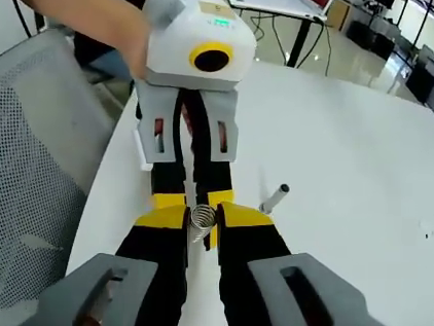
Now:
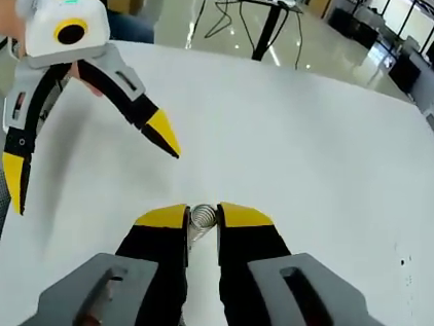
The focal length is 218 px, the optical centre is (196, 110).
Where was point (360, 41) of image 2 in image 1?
[377, 53]
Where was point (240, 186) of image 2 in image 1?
[299, 166]
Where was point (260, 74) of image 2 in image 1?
[298, 81]
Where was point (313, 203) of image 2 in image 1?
[353, 181]
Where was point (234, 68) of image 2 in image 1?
[275, 75]
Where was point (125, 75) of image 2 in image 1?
moved
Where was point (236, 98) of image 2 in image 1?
[284, 98]
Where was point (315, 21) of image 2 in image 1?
[334, 33]
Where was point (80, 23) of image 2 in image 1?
moved
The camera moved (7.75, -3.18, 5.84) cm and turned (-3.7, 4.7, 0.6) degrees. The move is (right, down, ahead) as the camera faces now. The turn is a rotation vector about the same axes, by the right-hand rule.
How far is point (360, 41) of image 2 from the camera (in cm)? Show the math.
Same point in image 1: (377, 53)
Lens distortion: too large to triangulate
Depth by eye ≈ 353.8 cm
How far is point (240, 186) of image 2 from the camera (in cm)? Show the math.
Same point in image 1: (299, 166)
Lens distortion: too large to triangulate
Depth by eye ≈ 25.7 cm
